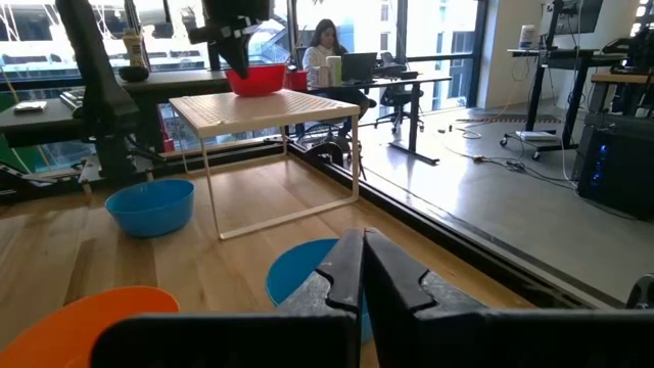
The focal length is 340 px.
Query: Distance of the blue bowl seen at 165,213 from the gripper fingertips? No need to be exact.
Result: approximately 41 cm
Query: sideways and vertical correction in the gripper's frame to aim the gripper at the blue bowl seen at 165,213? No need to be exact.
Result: 23 cm to the left, 13 cm down
